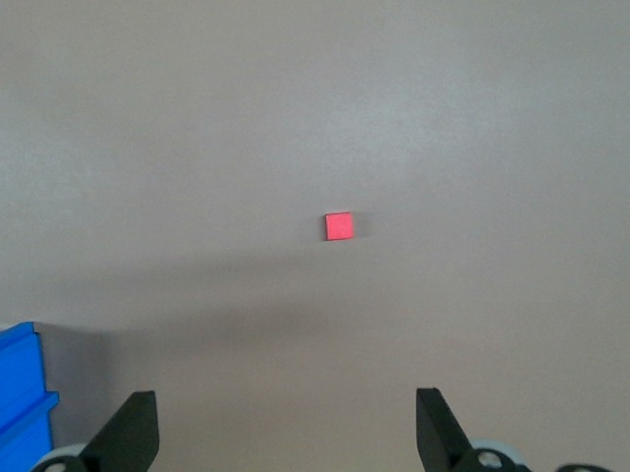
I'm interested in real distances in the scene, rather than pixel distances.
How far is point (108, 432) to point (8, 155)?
27.1 inches
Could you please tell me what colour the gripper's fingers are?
Black
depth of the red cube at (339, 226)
24.3 inches
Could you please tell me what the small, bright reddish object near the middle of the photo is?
A small cube
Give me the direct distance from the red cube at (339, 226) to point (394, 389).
10.7 inches
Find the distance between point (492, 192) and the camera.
25.1 inches
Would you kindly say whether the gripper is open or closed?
Open
